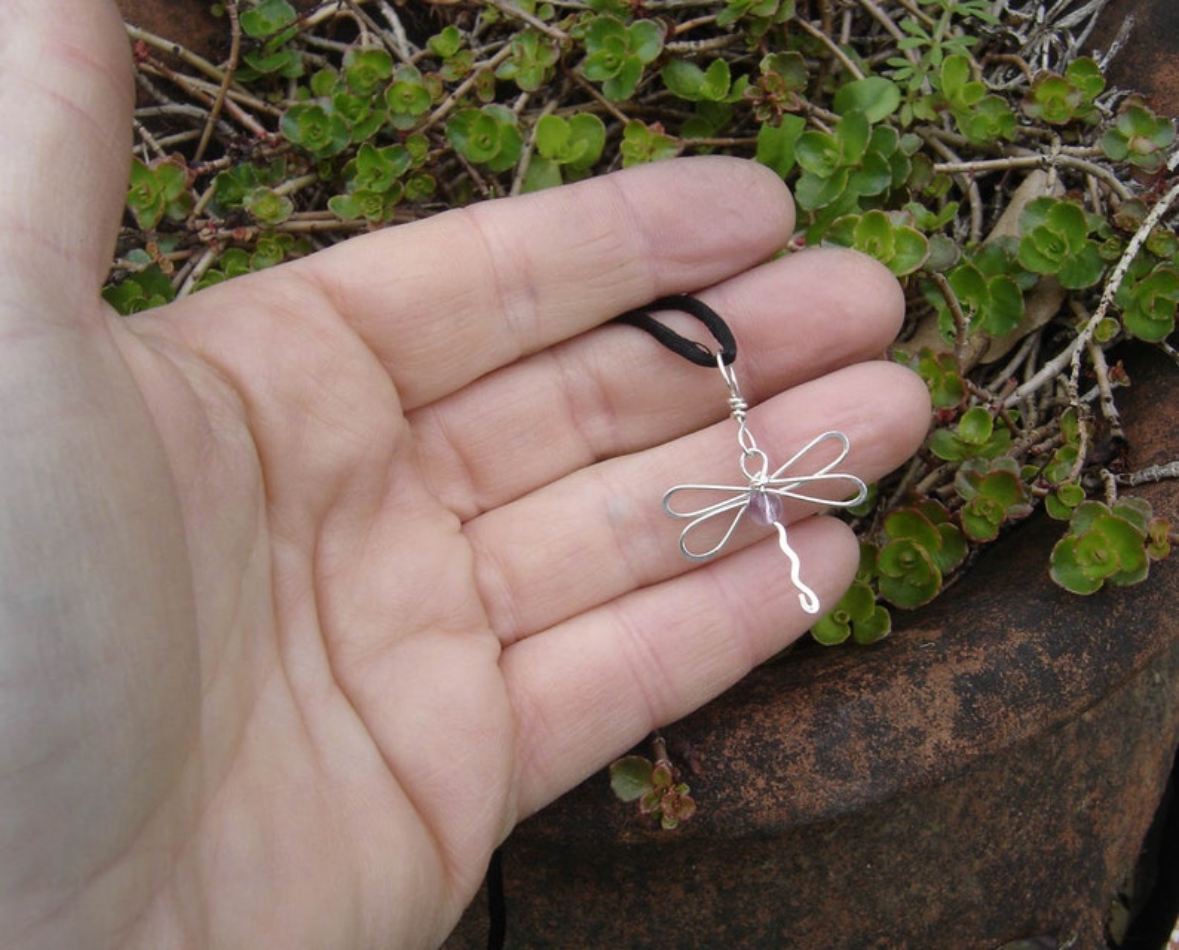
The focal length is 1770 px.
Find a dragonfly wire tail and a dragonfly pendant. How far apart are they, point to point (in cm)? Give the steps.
Dragonfly wire tail: at (796, 572), depth ≈ 27.7 cm
Dragonfly pendant: at (765, 495), depth ≈ 27.5 cm
Difference in the image plane ≈ 1.3 cm
Depth difference = 27.7 - 27.5 = 0.2 cm
Total distance = sqrt(difference in the image plane^2 + depth difference^2) = sqrt(1.3^2 + 0.2^2) = 1.3 cm
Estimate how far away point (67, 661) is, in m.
0.219
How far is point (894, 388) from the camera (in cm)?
28.0
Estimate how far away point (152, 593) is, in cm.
22.9
